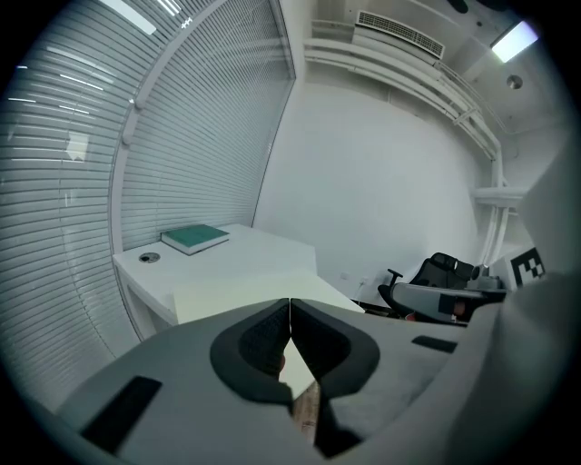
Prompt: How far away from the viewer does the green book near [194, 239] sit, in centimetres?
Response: approx. 45 cm

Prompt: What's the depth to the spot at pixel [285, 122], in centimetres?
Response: approx. 116 cm

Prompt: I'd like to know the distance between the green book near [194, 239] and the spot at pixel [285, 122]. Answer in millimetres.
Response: approx. 1362 mm

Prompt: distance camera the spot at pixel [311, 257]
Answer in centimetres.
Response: approx. 69 cm

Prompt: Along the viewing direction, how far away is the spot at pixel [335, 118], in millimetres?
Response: approx. 1140 mm

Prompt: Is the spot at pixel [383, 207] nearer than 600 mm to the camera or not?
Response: no

